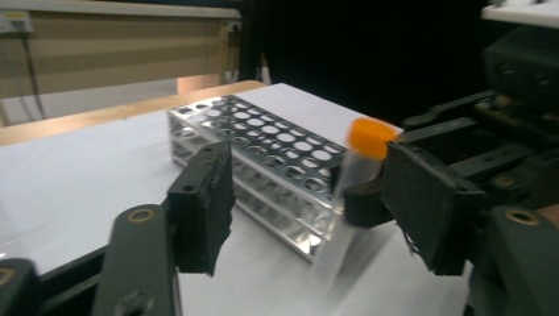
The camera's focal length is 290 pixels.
Determine the physical width of the orange cap.
=> 1.6 centimeters.
